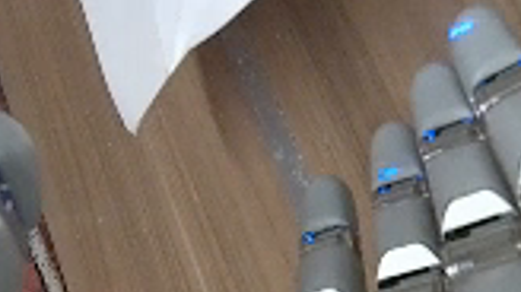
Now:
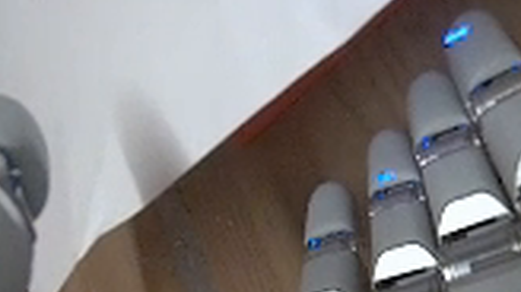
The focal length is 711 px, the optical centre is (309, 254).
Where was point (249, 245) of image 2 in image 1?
[307, 56]
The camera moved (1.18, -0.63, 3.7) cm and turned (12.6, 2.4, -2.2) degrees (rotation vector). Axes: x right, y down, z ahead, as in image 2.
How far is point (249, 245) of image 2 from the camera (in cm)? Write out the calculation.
Same point in image 1: (307, 56)
Lens distortion: small, but non-square pixels can throw off triangulation
Depth ≈ 28.4 cm
